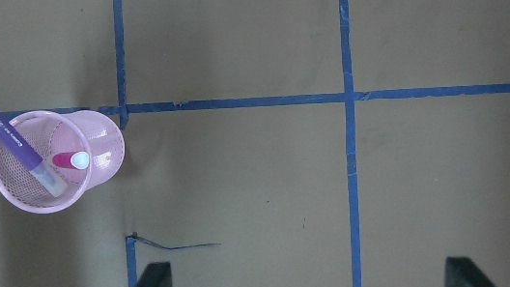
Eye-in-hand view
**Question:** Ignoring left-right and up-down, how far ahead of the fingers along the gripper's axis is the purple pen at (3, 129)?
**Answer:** About 7.9 in, forward only.

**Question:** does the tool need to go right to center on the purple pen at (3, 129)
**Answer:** No

